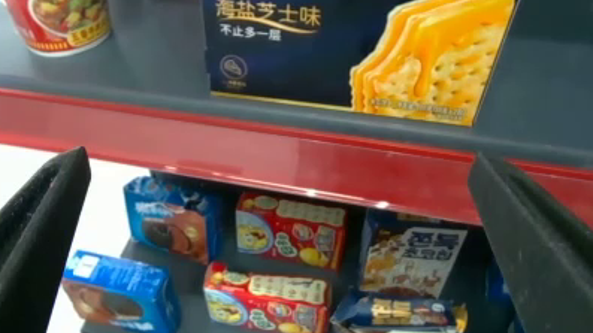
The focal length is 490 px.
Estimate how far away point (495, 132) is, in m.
0.262
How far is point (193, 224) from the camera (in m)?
0.641
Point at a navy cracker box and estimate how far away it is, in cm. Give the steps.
Position in the image: (362, 8)
Opposite edges: (205, 22), (510, 22)
Apparent size = 510 - 205 = 305 px
Physical size: about 15.4 cm
Depth = focal length * physical size / apparent size = 490 * 15.4 / 305 = 24.7 cm
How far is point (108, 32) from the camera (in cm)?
35.9
